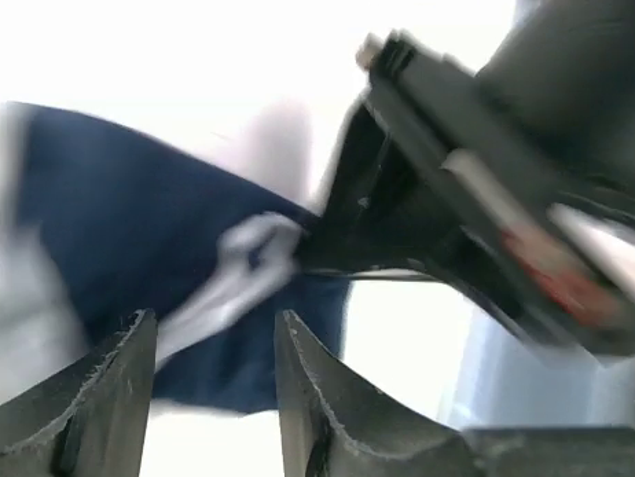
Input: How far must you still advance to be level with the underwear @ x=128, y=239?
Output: 0.036m
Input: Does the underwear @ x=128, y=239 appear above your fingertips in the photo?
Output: yes
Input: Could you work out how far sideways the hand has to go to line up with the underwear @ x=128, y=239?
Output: left by 0.031m
